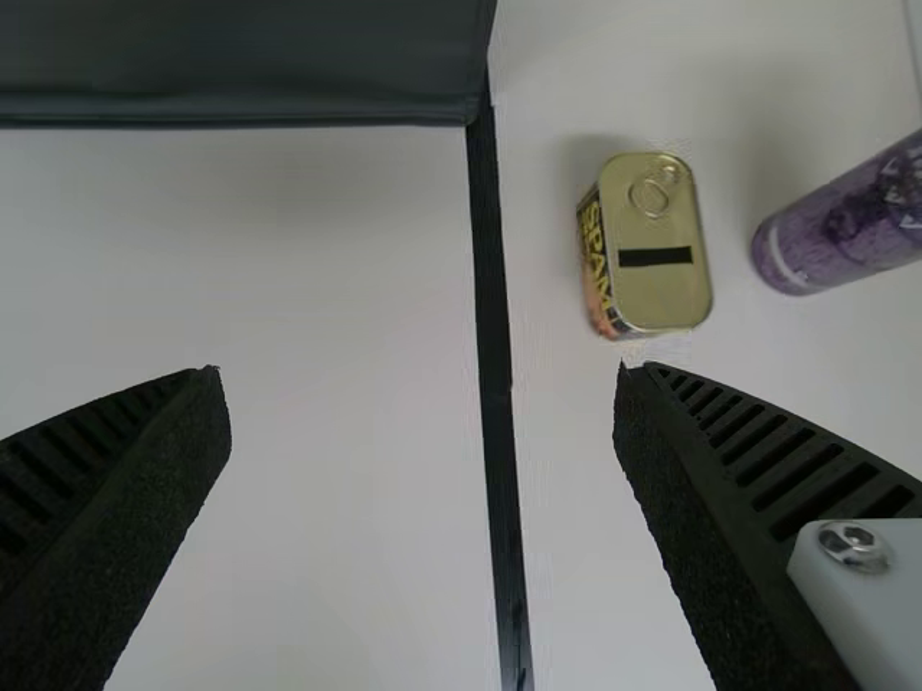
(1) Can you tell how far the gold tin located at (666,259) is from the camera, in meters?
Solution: 0.308 m.
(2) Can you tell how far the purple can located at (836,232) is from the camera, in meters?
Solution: 0.294 m.
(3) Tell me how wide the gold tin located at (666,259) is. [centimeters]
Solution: It measures about 6.5 cm.
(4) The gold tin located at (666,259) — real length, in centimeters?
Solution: Roughly 10.1 cm at its longest.
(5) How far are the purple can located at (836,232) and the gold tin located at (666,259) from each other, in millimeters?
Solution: Best guess: 87 mm.
